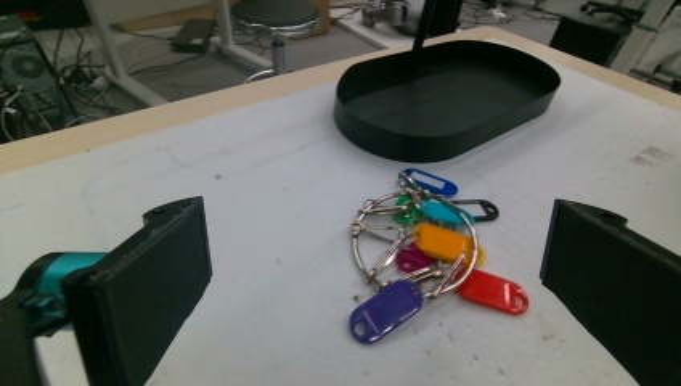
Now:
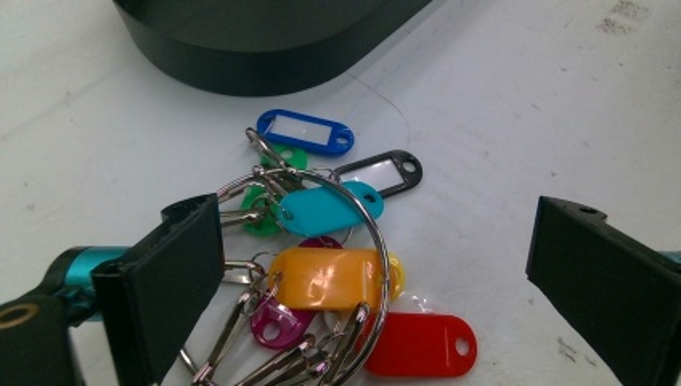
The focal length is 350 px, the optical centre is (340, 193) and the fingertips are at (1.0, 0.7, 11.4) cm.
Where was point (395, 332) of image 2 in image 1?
[477, 279]
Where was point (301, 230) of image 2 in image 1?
[430, 216]
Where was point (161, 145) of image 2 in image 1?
[349, 174]
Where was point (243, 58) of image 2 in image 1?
[398, 137]
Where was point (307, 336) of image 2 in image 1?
[429, 267]
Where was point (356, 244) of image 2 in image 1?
[459, 231]
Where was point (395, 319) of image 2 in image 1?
[478, 273]
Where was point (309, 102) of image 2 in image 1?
[431, 169]
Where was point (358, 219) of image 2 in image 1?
[461, 221]
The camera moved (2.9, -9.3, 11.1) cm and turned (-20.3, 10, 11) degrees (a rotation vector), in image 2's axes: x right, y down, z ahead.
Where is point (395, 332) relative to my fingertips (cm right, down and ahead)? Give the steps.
In image 1: (477, 279)
Lens distortion: small
Without the rotation = (477, 279) rotated by (20.3, -10, -11) degrees = (410, 132)
Shift in y = 132 − 332 = -200 px
Pixels from centre = 132 − 193 = -61 px
Depth = (focal length × move down − pixels from centre × move ahead) ÷ shift = (350 × (-9.3) − (-61) × 11.1) ÷ (-200) = (-3255 − (-677.1)) ÷ (-200) = -2577.9 ÷ (-200) = 12.9 cm
Right of the camera = (x − centre x) × depth ÷ focal length = (395 − 340) × 12.9 ÷ 350 = 2.0 cm
Down from the camera = (y − centre y) × depth ÷ focal length = (332 − 193) × 12.9 ÷ 350 = 5.1 cm
From the fingertips = (right, down, depth) − fingertips = (2.0, 5.1, 12.9) − (1.0, 0.7, 11.4) = (1.0, 4.4, 1.5) cm
Between the fingers? no
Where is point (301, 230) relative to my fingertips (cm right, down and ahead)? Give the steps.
In image 1: (430, 216)
Lens distortion: small
Without the rotation = (430, 216) rotated by (20.3, -10, -11) degrees = (360, 78)
Shift in y = 78 − 230 = -152 px
Pixels from centre = 78 − 193 = -115 px
Depth = (focal length × move down − pixels from centre × move ahead) ÷ shift = (350 × (-9.3) − (-115) × 11.1) ÷ (-152) = (-3255 − (-1276.5)) ÷ (-152) = -1978.5 ÷ (-152) = 13.0 cm
Right of the camera = (x − centre x) × depth ÷ focal length = (301 − 340) × 13.0 ÷ 350 = -1.4 cm
Down from the camera = (y − centre y) × depth ÷ focal length = (230 − 193) × 13.0 ÷ 350 = 1.4 cm
From the fingertips = (right, down, depth) − fingertips = (-1.4, 1.4, 13.0) − (1.0, 0.7, 11.4) = (-2.4, 0.7, 1.6) cm
Between the fingers? maybe
